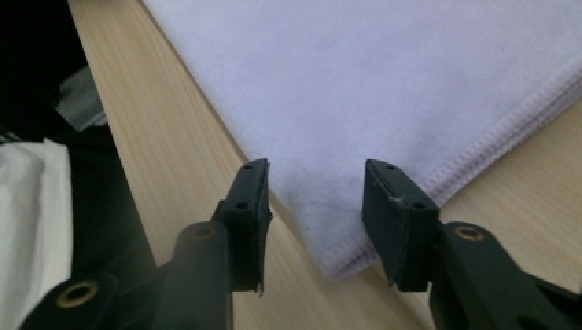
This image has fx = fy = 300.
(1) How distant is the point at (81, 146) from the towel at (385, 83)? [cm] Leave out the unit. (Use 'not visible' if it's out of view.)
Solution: 31.6
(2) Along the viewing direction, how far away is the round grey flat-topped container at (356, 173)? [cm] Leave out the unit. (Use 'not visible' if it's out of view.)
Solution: not visible
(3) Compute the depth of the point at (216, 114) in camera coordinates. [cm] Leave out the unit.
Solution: 19.6
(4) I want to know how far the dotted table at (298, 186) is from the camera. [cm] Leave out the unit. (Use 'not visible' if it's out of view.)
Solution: not visible
